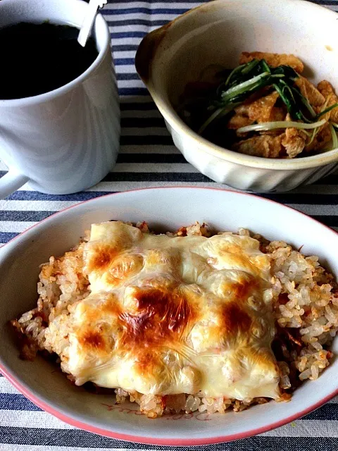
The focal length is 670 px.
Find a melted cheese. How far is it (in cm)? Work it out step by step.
Pixel: (175, 315)
Endpoints: (78, 302), (272, 334)
Size in pixels = sqrt((272 - 78)**2 + (334 - 302)**2) = 197 px
Real size ~ 8.9 cm
Distance = focal length * real size / size in pixels = 670 * 8.9 / 197 = 30.3 cm
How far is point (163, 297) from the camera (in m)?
0.307
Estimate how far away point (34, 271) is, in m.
0.336
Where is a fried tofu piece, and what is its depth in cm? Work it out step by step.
Pixel: (273, 59)
Endpoints: (241, 55), (303, 65)
Size in pixels = sqrt((303 - 241)**2 + (65 - 55)**2) = 63 px
Real size ~ 3.7 cm
Distance = focal length * real size / size in pixels = 670 * 3.7 / 63 = 39.3 cm
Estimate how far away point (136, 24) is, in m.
0.457
